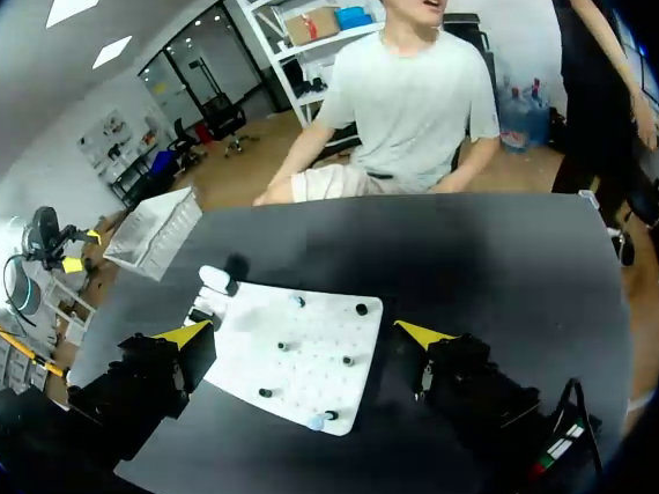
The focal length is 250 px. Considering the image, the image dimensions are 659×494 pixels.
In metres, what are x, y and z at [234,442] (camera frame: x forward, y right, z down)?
(0.205, -0.107, 0.235)

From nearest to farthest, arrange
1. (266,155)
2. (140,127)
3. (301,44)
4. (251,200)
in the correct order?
(301,44), (251,200), (266,155), (140,127)

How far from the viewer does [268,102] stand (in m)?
3.568

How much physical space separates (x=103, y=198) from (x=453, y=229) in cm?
442.8

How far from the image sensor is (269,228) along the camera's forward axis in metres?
0.435

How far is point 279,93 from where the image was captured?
330.9cm

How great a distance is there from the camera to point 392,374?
0.221 m

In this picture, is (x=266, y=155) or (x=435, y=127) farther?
(x=266, y=155)

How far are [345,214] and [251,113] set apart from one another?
4.307 metres

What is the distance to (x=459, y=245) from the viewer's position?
28.7 cm

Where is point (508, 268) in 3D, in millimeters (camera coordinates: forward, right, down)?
(241, 220, 28)

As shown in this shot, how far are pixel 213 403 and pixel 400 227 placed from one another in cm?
35.3

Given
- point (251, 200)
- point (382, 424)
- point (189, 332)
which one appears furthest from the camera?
point (251, 200)

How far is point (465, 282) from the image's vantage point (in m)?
0.254

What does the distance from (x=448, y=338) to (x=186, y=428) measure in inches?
13.86

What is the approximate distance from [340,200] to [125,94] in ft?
16.847

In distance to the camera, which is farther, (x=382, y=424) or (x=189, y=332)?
(x=382, y=424)

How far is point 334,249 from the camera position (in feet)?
1.163

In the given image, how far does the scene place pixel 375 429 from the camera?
0.187 m

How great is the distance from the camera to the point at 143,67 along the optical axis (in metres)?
2.683

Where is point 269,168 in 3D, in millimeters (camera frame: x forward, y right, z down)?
(2262, -576, -771)

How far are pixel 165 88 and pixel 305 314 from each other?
526.2cm

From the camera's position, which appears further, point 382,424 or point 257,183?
point 257,183
